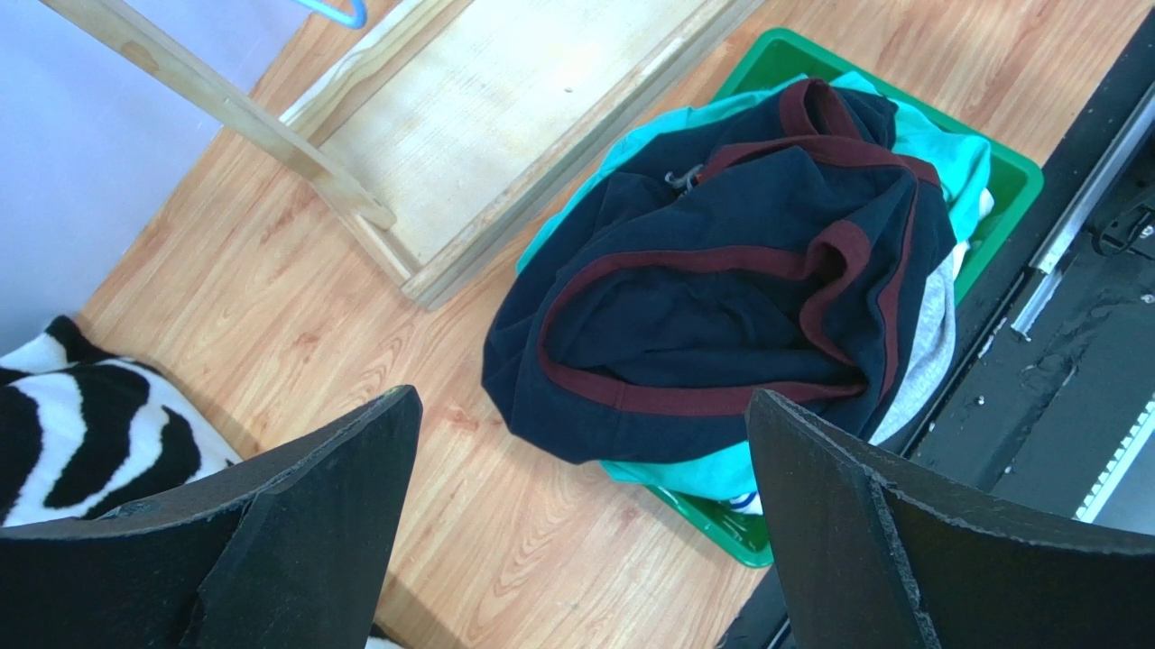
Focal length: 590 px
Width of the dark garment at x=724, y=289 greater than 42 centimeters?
no

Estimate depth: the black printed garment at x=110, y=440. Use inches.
18 inches

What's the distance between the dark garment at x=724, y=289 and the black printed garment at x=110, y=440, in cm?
49 centimeters

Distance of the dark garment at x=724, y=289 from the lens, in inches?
14 inches

